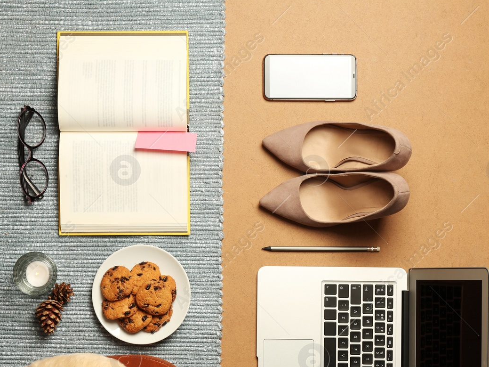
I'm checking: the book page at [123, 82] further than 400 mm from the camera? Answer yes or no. Yes.
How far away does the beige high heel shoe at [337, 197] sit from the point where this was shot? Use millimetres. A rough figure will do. Measured from the camera, the beige high heel shoe at [337, 197] is 908 mm away.
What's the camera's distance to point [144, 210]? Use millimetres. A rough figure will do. Point [144, 210] lies at roughly 892 mm from the camera.
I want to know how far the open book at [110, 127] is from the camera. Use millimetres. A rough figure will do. Along the camera's viewing axis, the open book at [110, 127] is 892 mm out.
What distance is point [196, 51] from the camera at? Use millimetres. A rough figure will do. The z-distance from the camera to point [196, 51] is 905 mm.
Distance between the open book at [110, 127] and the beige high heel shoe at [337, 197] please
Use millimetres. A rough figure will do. A straight line from the open book at [110, 127] to the beige high heel shoe at [337, 197] would be 365 mm long.
